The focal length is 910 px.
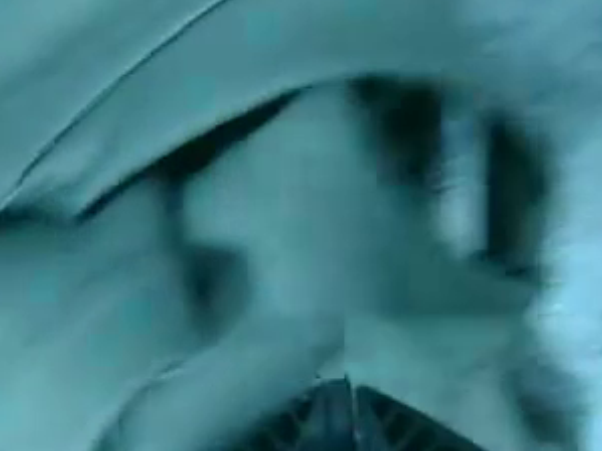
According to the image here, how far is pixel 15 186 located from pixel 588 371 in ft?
0.384

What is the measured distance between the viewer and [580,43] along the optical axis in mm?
172

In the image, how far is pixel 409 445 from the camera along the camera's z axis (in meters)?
0.112

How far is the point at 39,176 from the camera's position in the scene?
0.493 ft

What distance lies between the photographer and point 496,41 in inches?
6.89

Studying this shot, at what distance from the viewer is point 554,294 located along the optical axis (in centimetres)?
18.4

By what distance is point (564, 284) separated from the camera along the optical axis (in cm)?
18.3

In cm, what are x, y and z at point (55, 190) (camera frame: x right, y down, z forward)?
(-3.9, -0.6, 15.0)

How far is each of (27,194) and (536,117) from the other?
95 millimetres

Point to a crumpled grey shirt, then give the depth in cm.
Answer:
(107,290), 14.5 cm

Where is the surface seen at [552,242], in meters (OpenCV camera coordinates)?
(0.051, 0.003, 0.181)

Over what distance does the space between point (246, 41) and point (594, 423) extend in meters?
0.109

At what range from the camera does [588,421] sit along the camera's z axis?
188mm

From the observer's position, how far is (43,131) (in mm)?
152
